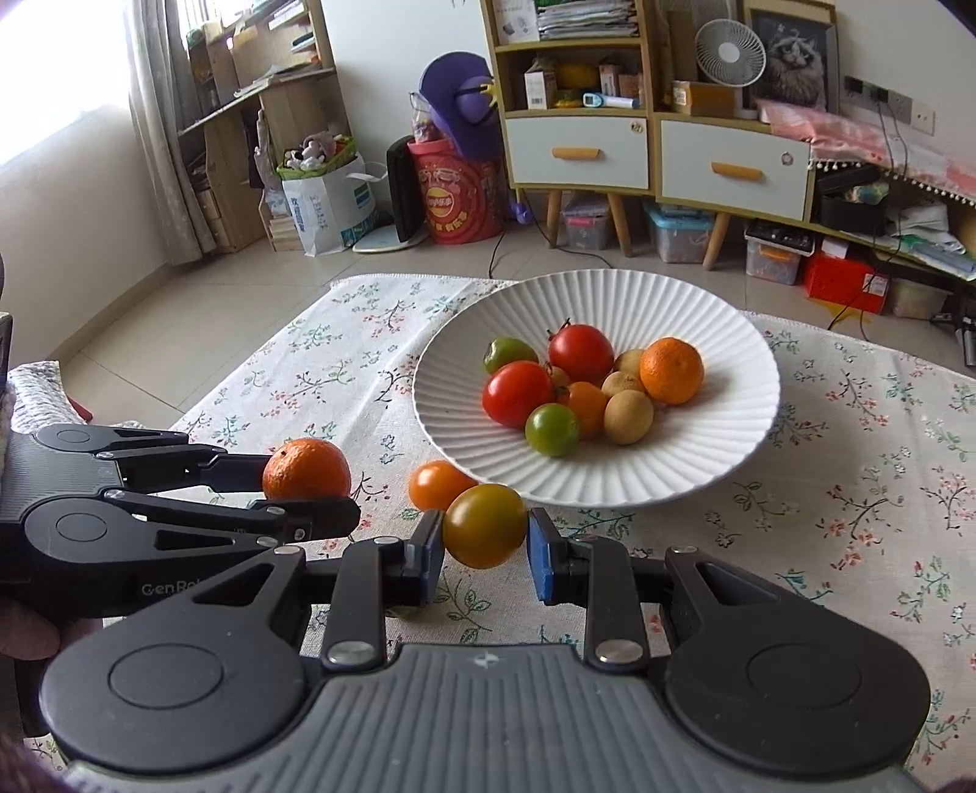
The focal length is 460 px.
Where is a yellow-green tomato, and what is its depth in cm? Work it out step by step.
Location: (486, 524)
Edges: (453, 557), (516, 493)
Size in pixels = sqrt((516 - 453)^2 + (557 - 493)^2) = 90 px
Real size ≈ 2.8 cm
Distance = focal length * real size / size in pixels = 460 * 2.8 / 90 = 14.3 cm
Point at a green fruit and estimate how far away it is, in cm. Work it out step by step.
Location: (503, 351)
Edges: (484, 359), (530, 347)
Size in pixels = sqrt((530 - 484)^2 + (359 - 347)^2) = 48 px
Real size ≈ 2.9 cm
Distance = focal length * real size / size in pixels = 460 * 2.9 / 48 = 27.8 cm
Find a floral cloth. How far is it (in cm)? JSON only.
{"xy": [852, 507], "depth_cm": 19.1}
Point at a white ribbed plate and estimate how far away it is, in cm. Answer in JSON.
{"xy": [696, 441], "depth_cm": 21.1}
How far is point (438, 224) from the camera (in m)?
1.346
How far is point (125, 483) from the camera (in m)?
0.149
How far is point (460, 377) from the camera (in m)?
0.279
